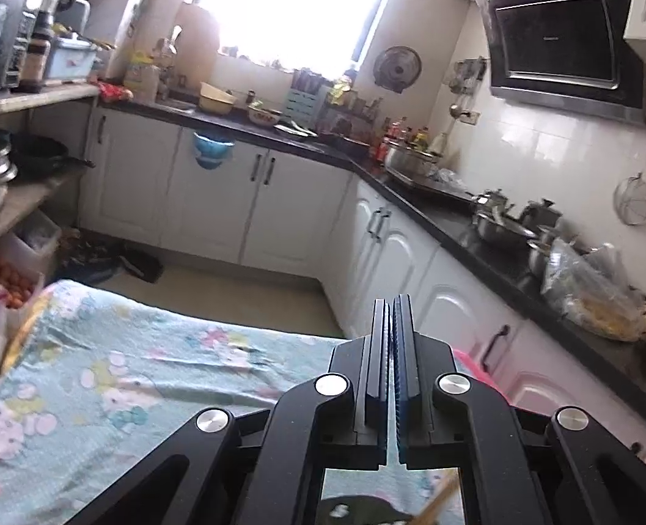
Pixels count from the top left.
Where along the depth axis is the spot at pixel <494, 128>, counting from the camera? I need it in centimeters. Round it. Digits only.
163
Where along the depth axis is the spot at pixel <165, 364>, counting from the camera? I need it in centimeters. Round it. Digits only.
48
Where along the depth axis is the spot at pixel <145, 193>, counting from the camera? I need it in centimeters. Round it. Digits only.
157
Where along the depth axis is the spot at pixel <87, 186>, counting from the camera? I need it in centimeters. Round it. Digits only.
148
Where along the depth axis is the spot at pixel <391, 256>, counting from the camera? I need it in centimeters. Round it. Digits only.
129
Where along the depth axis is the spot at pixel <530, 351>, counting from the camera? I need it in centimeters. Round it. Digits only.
66
